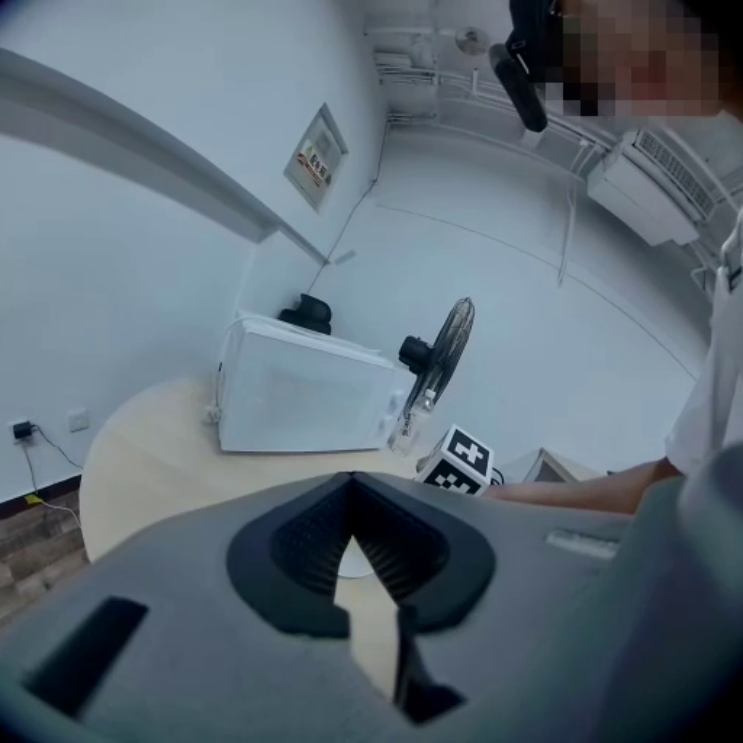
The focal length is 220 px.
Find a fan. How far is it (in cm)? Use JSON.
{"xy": [434, 362], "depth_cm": 117.0}
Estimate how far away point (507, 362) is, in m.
1.436
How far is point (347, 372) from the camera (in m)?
0.469
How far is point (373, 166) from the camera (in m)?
1.526
